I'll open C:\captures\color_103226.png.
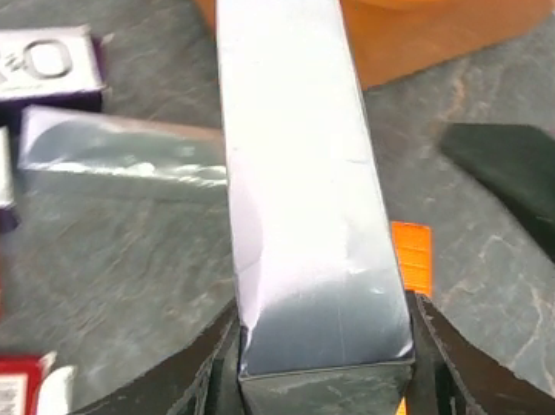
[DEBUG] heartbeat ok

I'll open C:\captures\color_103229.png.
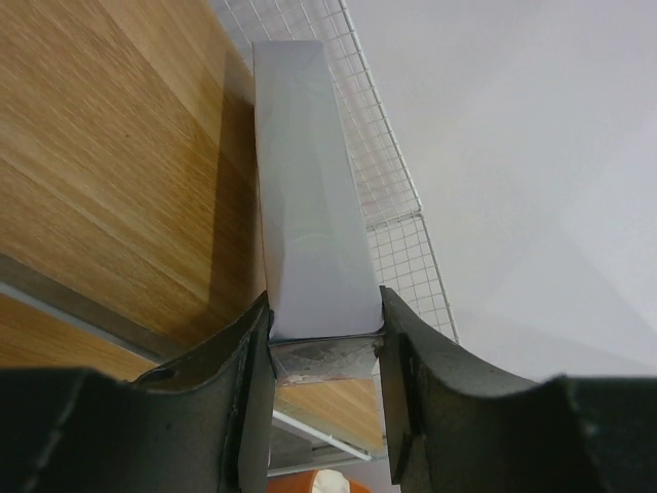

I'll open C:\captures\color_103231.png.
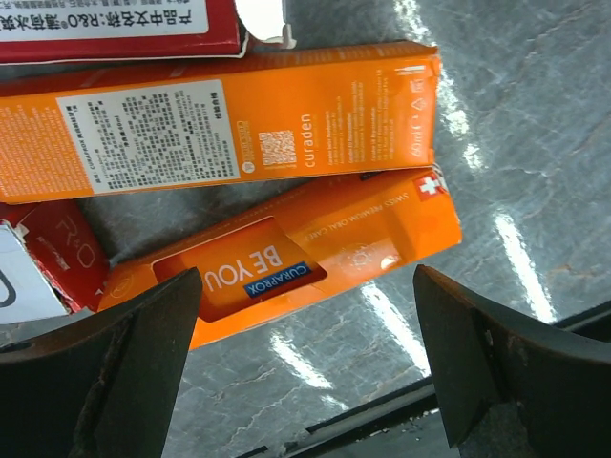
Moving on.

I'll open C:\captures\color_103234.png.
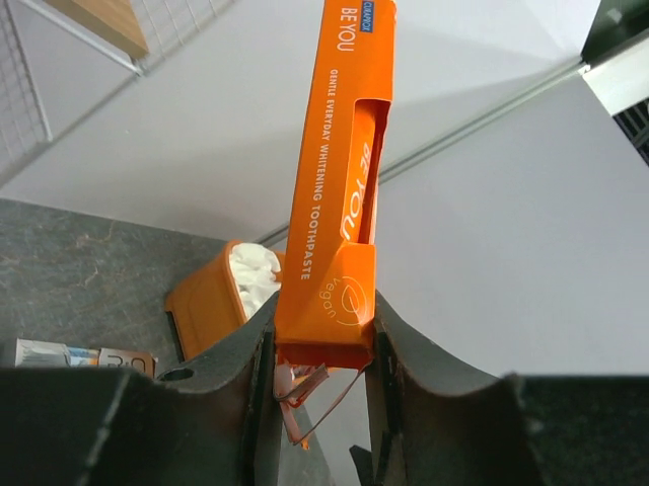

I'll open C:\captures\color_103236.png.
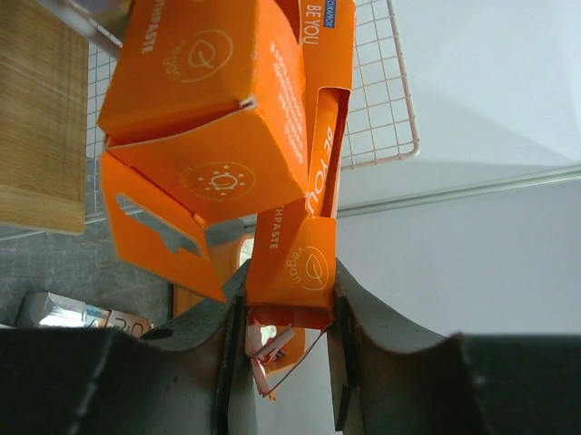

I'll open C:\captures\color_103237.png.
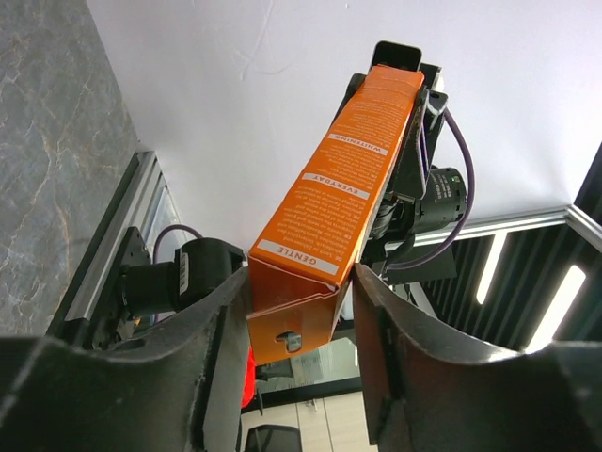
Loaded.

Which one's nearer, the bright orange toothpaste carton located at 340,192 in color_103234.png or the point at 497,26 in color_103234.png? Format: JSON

{"answer": "bright orange toothpaste carton located at 340,192 in color_103234.png"}

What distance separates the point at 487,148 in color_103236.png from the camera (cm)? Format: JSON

{"answer_cm": 71.8}

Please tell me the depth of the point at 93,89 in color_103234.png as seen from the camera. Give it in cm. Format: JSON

{"answer_cm": 45.6}

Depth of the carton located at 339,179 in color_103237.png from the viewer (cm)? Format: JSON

{"answer_cm": 14.6}

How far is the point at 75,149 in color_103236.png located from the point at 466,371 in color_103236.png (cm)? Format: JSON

{"answer_cm": 28.5}

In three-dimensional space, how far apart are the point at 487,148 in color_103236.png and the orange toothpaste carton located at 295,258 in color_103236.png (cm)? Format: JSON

{"answer_cm": 74.0}

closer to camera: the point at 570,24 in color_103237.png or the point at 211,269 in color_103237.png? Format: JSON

{"answer": "point at 211,269 in color_103237.png"}

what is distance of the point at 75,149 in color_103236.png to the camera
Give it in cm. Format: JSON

{"answer_cm": 25.0}

